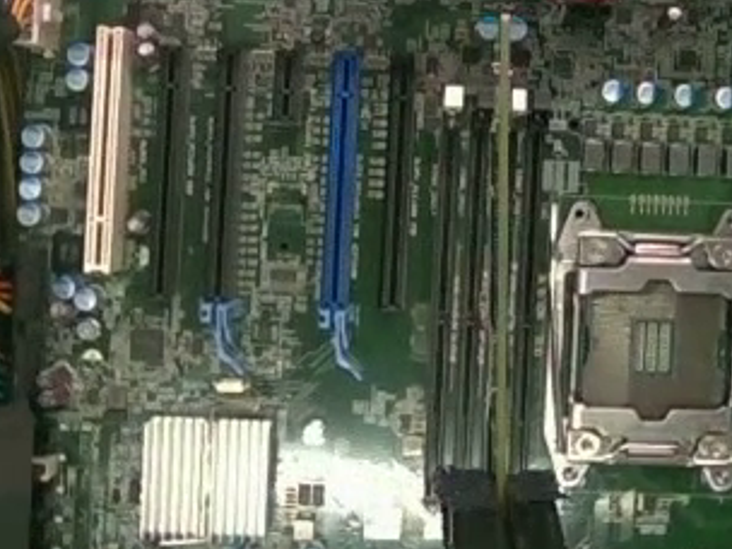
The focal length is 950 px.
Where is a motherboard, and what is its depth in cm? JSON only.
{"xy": [384, 220], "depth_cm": 33.9}
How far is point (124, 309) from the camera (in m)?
0.340
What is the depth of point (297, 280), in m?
0.342
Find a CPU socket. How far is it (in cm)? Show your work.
Location: (656, 384)
Opposite edges: (654, 462), (658, 233)
Size in the image = √((658 - 654)² + (462 - 233)²) = 229 px
Physical size ≈ 8.2 cm
Depth = focal length · physical size / size in the image = 950 · 8.2 / 229 = 34.0 cm
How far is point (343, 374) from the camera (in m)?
0.341
